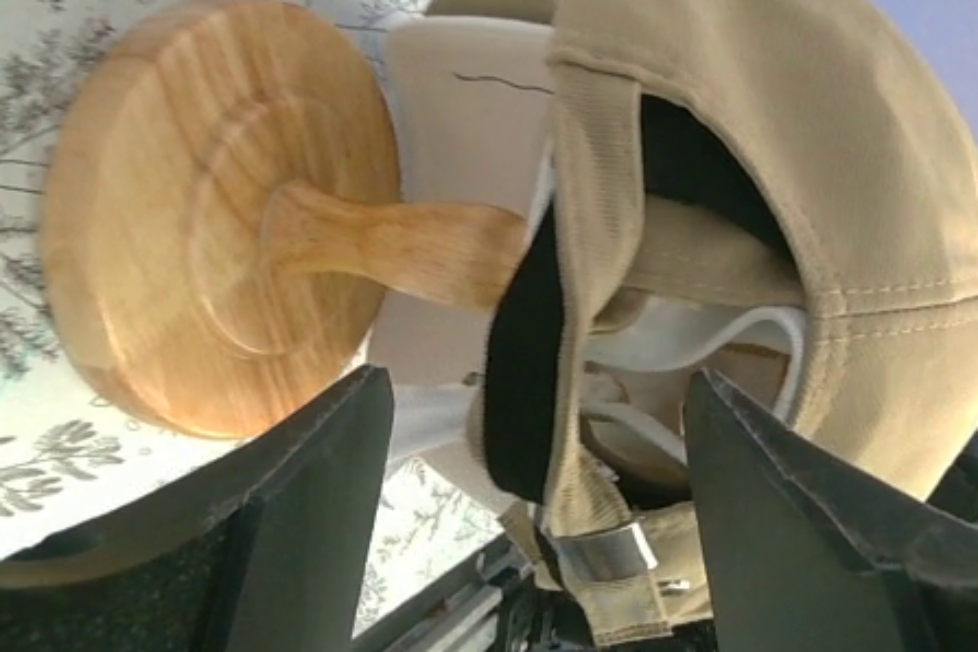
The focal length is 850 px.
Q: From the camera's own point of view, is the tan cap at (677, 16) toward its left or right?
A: right
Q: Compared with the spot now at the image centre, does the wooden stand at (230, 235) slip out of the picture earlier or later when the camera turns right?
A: earlier
